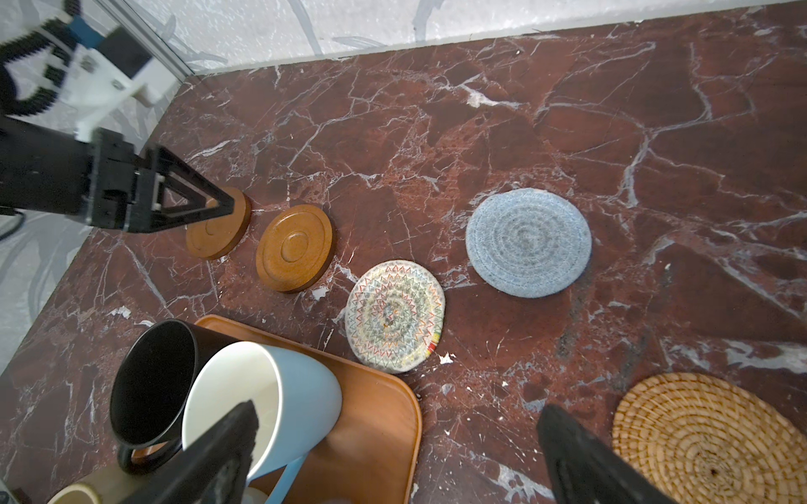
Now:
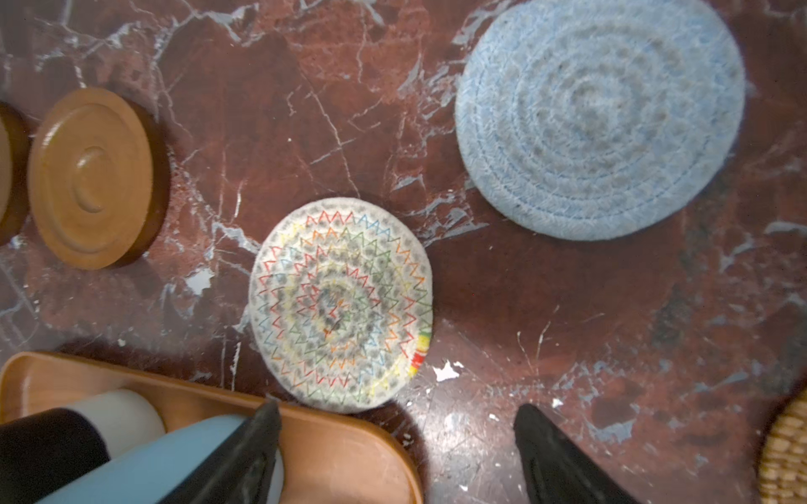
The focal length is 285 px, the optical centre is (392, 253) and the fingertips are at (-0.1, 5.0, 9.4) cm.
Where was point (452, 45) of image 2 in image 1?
[468, 204]
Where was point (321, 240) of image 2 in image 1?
[391, 278]
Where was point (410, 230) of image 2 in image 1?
[437, 280]
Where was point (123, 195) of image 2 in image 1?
[308, 258]
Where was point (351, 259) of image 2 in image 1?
[405, 290]
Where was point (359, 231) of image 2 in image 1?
[412, 277]
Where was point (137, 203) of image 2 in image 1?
[315, 264]
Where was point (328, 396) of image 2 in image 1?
[378, 362]
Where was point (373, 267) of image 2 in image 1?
[415, 295]
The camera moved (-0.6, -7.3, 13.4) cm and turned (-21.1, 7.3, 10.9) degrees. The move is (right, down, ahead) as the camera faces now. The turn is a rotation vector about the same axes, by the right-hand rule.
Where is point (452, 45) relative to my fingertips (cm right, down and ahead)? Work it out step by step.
In image 1: (468, 204)
Lens distortion: small
Corrected for the turn = (468, 204) rotated by (21.1, -7.3, -10.9) degrees = (416, 74)
Shift in x = 416 - 452 = -36 px
Pixels from centre = 416 - 392 = 24 px
Depth = (focal length × move right - pixels from centre × move ahead) / shift = (285 × (-0.6) - 24 × 13.4) / (-36) = (-171 - 321.6) / (-36) = -492.6 / (-36) = 13.7 cm
Right of the camera ≈ 2.9 cm
Down from the camera ≈ -9.4 cm
Offset = (right, down, depth) - fingertips = (2.9, -9.4, 13.7) - (-0.1, 5.0, 9.4) = (3.0, -14.4, 4.3) cm
Between the fingers? no
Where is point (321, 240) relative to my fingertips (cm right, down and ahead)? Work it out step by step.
In image 1: (391, 278)
Lens distortion: small, but non-square pixels can throw off triangulation
Depth by eye ≈ 15.1 cm
Right of the camera = (x - centre x) × depth / focal length = (321 - 392) × 15.1 / 285 = -3.8 cm
Down from the camera = (y - centre y) × depth / focal length = (240 - 253) × 15.1 / 285 = -0.7 cm
Offset = (right, down, depth) - fingertips = (-3.8, -0.7, 15.1) - (-0.1, 5.0, 9.4) = (-3.7, -5.7, 5.7) cm
Between the fingers? no
